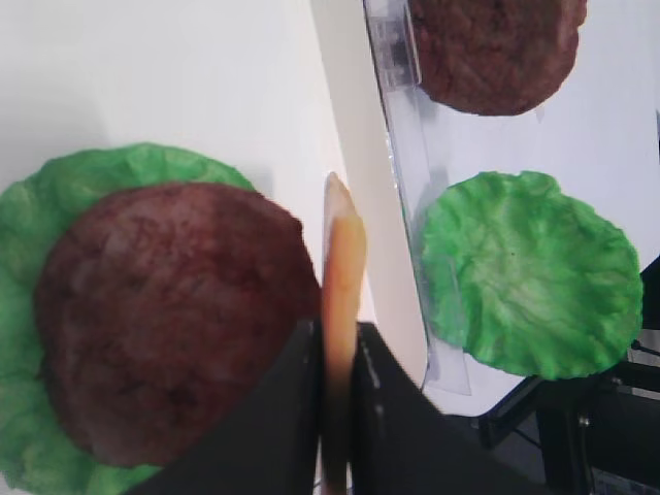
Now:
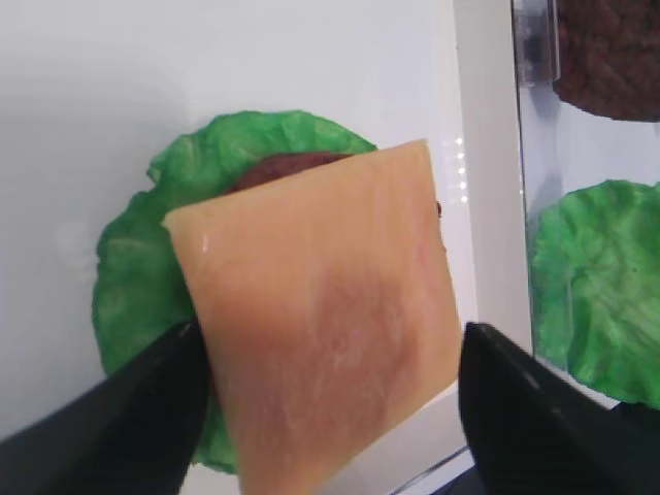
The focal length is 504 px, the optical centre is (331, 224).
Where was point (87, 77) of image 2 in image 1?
out of view
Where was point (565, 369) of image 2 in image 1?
[467, 352]
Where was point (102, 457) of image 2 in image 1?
on the gripper
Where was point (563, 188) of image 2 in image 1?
[449, 181]
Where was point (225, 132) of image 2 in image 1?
[62, 174]
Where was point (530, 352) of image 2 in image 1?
[425, 342]
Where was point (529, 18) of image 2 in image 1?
[394, 23]
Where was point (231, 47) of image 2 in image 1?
[72, 84]
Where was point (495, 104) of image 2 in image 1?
[363, 112]
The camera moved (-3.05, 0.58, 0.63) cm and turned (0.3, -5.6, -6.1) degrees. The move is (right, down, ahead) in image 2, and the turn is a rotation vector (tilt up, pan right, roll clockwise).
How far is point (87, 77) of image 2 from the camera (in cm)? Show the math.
In image 1: out of view, so can't triangulate
Depth by eye ~ 14.9 cm
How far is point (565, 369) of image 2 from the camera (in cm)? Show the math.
In image 1: (467, 352)
Lens distortion: small
Corrected for the turn = (467, 352) rotated by (-0.3, 5.6, 6.1) degrees = (506, 376)
Shift in x = 506 - 565 = -59 px
Pixels from centre = 506 - 331 = 175 px
Depth = (focal length * move right - pixels from centre * move ahead) / shift = (504 * (-3.05) - 175 * 0.63) / (-59) = (-1537.2 - 110.25) / (-59) = -1647.45 / (-59) = 27.9 cm
